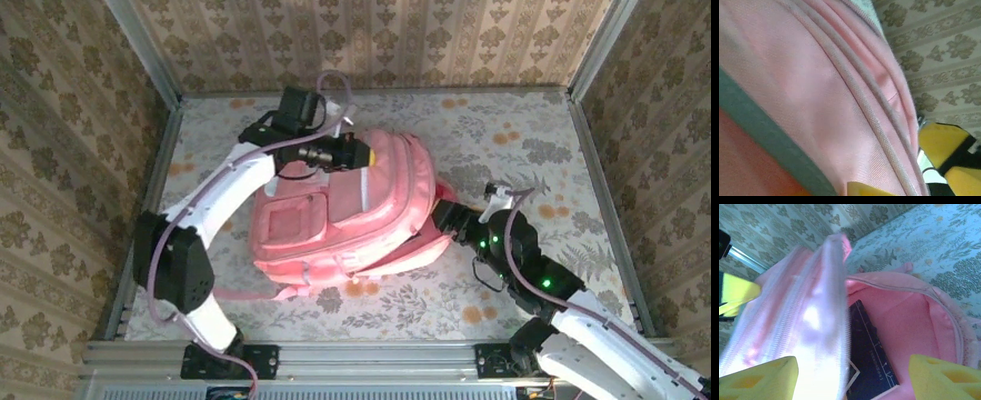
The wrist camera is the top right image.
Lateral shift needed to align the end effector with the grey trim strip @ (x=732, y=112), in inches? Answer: 1.2 in to the left.
